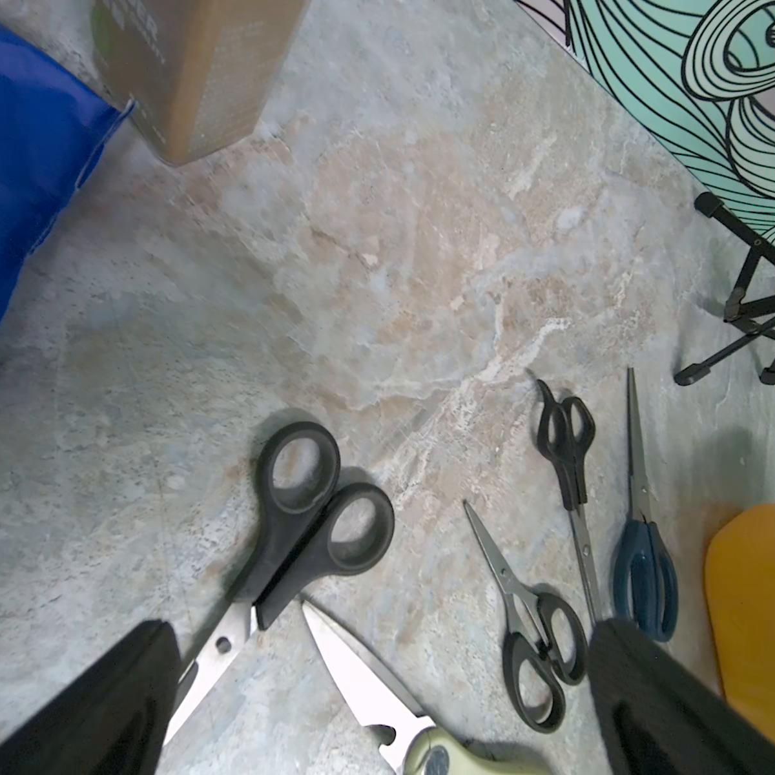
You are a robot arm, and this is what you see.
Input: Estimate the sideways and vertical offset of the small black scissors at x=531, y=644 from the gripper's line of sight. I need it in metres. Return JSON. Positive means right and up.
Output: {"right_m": 0.077, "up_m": -0.123}
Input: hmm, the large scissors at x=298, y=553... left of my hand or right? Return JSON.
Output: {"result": "left"}
